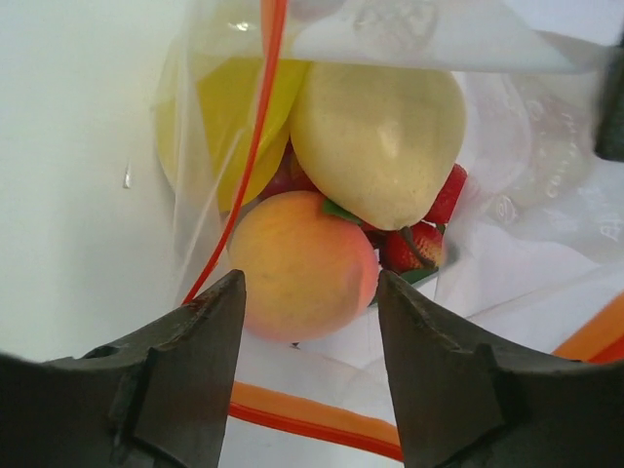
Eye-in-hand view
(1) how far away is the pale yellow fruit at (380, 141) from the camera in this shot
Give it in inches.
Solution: Looks like 5.9 in.
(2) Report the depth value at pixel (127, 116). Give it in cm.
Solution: Somewhere near 17.1 cm.
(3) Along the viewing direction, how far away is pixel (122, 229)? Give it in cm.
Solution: The camera is 17.0 cm from pixel (122, 229).
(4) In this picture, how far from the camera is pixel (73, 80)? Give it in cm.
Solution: Approximately 15.4 cm.
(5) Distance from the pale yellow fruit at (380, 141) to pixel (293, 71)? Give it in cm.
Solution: Estimated: 4.7 cm.
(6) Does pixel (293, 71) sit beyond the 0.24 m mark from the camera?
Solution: no
